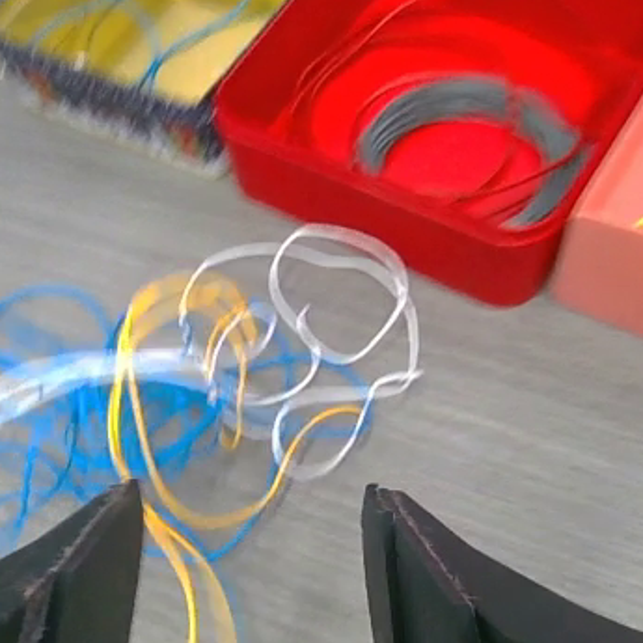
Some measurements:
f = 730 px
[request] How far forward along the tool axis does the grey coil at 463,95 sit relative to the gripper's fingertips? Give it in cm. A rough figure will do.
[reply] Approx. 32 centimetres
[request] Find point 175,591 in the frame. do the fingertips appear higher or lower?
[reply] Higher
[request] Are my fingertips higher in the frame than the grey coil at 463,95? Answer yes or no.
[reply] No
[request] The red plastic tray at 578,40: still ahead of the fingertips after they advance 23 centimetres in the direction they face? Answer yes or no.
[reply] Yes
